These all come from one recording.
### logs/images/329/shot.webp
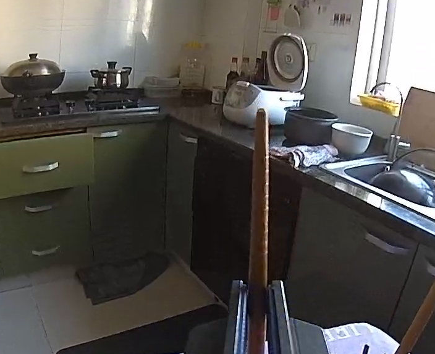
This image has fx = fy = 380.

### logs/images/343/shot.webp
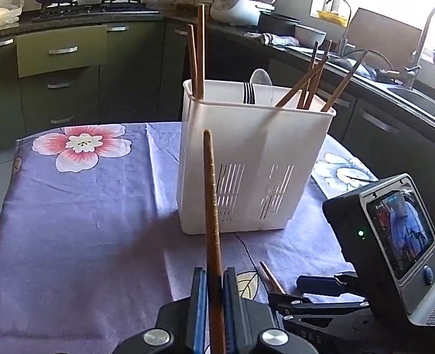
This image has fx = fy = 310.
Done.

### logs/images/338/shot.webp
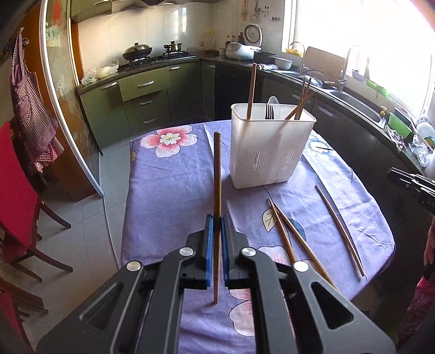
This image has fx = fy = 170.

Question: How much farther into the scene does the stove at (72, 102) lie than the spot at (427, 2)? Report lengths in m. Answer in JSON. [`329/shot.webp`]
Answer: {"result_m": 0.47}

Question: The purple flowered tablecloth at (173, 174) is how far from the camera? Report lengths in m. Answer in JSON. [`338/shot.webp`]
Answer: {"result_m": 0.36}

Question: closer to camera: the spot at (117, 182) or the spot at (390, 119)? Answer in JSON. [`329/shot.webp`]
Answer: {"result": "spot at (390, 119)"}

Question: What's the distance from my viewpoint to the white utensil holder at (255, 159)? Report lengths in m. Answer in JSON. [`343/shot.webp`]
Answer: {"result_m": 0.29}

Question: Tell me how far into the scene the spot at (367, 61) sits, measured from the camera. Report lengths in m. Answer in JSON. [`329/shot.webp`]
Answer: {"result_m": 1.52}

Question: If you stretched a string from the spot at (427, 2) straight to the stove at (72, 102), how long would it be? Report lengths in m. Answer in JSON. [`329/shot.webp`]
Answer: {"result_m": 1.67}

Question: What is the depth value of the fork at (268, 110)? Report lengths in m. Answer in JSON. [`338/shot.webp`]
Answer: {"result_m": 0.27}

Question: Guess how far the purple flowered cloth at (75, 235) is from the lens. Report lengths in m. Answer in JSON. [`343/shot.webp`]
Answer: {"result_m": 0.31}

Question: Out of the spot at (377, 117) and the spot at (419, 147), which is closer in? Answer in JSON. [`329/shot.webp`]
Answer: {"result": "spot at (419, 147)"}

